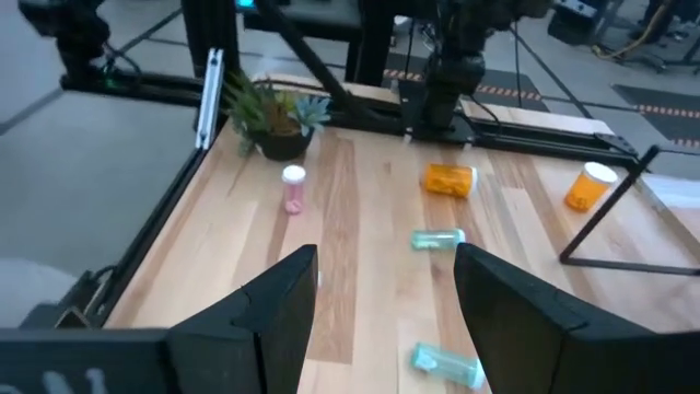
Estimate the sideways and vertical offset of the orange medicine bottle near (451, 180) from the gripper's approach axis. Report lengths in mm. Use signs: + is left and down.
[-127, 96]
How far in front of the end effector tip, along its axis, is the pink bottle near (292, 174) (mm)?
309
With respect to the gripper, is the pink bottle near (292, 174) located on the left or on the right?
left
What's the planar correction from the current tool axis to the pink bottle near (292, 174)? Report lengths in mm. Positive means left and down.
[85, 64]
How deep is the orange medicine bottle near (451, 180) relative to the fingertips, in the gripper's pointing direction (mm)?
389
